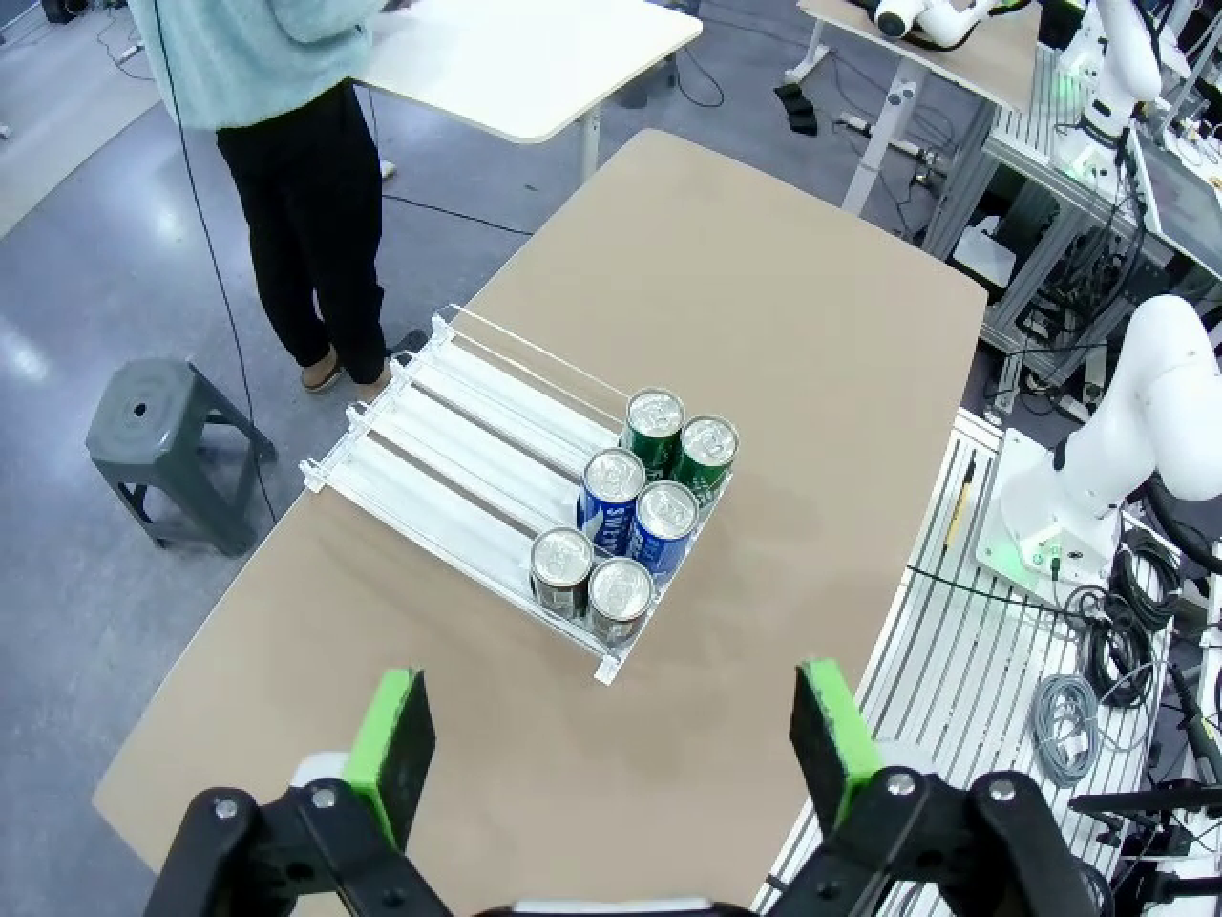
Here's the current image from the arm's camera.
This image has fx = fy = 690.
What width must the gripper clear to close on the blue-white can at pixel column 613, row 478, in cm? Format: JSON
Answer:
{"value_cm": 4.5}
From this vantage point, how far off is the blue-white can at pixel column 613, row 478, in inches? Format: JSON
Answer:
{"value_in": 22.1}
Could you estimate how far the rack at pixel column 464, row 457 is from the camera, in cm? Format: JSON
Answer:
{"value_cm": 71.2}
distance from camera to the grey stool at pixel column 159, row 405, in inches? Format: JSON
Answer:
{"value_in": 48.7}
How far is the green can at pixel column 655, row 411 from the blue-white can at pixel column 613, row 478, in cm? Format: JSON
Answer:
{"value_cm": 7.6}
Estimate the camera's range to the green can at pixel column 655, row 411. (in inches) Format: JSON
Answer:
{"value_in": 23.4}
